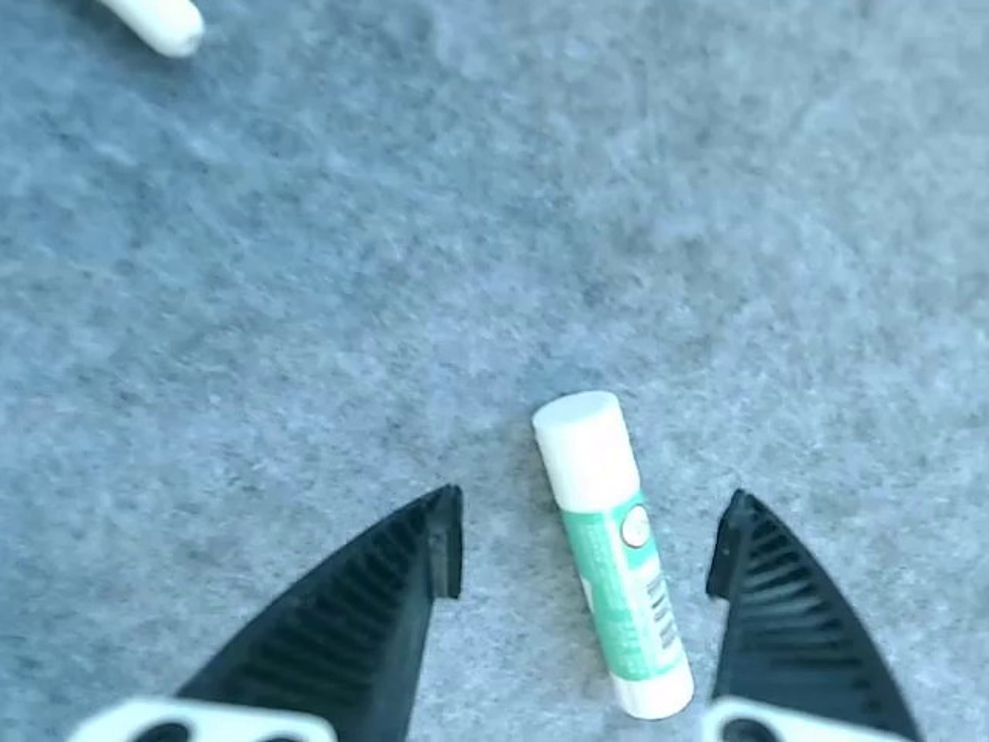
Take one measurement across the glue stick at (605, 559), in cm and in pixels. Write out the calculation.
Actual size ≈ 1.9 cm
Opposite edges: (577, 568), (655, 544)
Size in the image = sqrt((655 - 577)^2 + (568 - 544)^2) = 82 px
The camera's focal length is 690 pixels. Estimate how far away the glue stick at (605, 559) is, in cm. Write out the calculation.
Distance from the camera = focal length * actual size / size in the image = 690 * 1.9 / 82 = 16.0 cm
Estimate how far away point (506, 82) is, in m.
0.147
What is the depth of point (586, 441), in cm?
15.2
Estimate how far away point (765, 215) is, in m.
0.163
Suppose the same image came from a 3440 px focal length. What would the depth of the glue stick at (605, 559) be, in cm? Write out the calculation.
Distance from the camera = focal length * actual size / size in the image = 3440 * 1.9 / 82 = 79.7 cm
